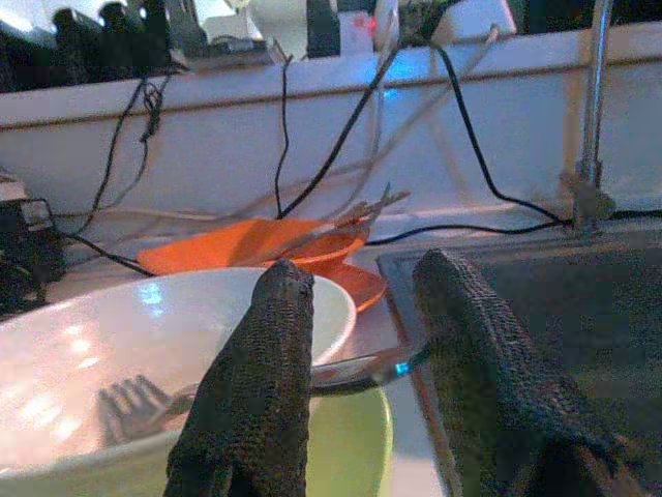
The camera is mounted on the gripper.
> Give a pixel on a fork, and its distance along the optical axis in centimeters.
(129, 398), 20.5 cm
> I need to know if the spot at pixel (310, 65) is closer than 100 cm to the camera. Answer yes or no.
yes
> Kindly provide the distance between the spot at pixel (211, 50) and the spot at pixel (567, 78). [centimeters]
41.1 cm
